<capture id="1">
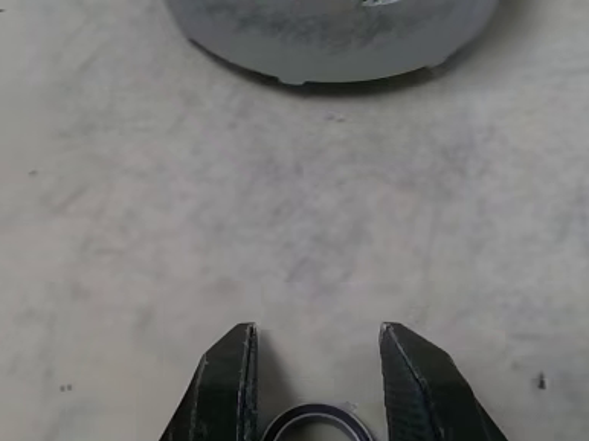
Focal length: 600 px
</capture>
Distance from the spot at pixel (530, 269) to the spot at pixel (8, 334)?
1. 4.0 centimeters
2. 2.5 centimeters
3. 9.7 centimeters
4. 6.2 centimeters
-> 3
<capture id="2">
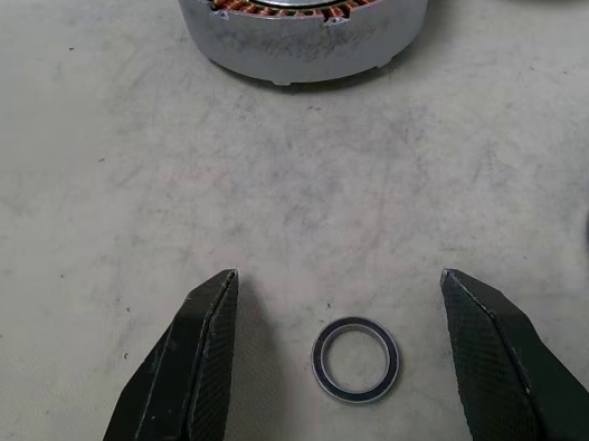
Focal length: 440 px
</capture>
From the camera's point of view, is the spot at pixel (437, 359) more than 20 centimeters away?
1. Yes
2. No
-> 2
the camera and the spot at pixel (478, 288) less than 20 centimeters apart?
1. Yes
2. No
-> 1
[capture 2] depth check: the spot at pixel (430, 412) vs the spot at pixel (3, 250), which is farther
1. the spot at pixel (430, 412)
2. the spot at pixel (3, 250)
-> 2
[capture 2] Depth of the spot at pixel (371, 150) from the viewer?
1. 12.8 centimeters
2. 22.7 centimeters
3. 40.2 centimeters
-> 1
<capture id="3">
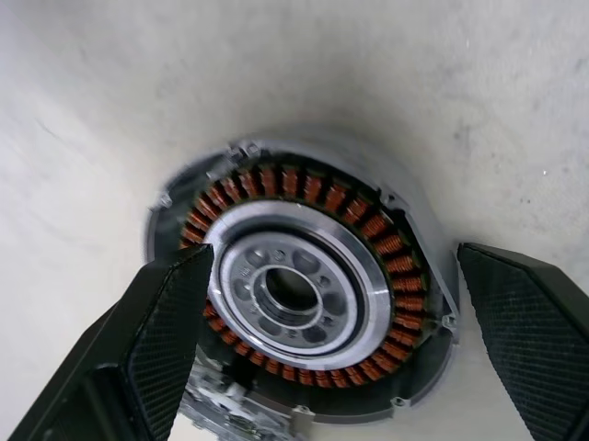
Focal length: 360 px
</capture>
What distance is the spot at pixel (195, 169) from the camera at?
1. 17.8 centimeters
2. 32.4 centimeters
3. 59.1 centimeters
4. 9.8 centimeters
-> 4
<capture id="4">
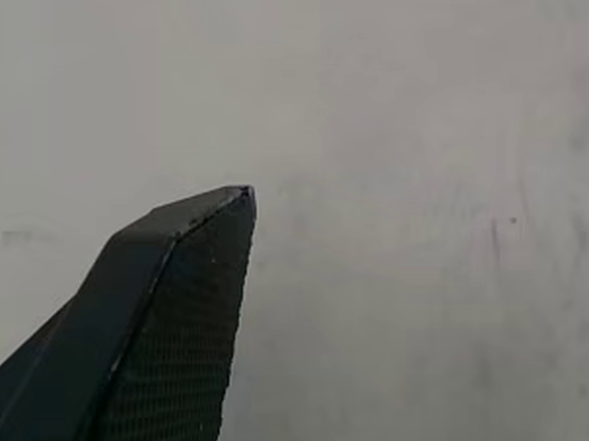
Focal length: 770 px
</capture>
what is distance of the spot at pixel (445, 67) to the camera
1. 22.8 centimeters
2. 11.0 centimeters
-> 1
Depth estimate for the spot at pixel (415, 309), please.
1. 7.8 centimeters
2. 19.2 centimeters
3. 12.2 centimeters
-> 2
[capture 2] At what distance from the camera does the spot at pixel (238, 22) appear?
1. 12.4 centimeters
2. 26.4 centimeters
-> 1
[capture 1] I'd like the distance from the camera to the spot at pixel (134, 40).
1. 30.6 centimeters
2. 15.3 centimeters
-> 2
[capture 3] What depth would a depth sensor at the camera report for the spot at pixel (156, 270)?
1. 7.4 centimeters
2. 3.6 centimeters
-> 1
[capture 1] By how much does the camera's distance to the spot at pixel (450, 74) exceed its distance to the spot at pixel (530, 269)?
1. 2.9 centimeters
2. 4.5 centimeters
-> 1
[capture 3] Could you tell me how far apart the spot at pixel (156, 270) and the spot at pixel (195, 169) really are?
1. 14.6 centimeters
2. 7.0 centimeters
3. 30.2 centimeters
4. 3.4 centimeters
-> 4
